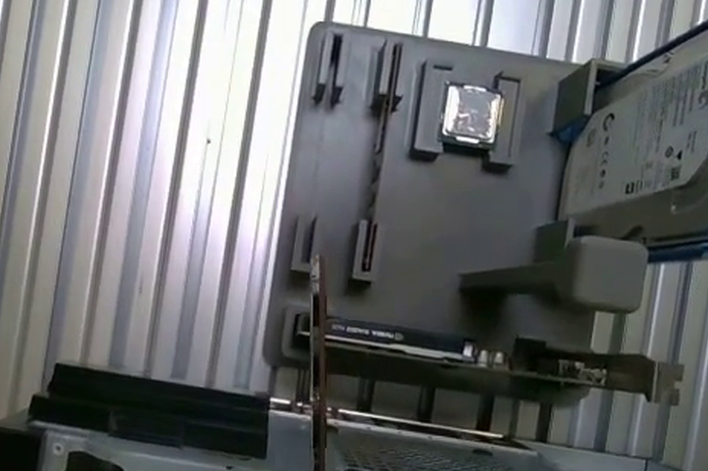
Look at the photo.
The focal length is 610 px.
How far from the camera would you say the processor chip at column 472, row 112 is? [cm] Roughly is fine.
I'd estimate 36cm.
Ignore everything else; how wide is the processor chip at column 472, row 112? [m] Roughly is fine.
It measures about 0.04m.
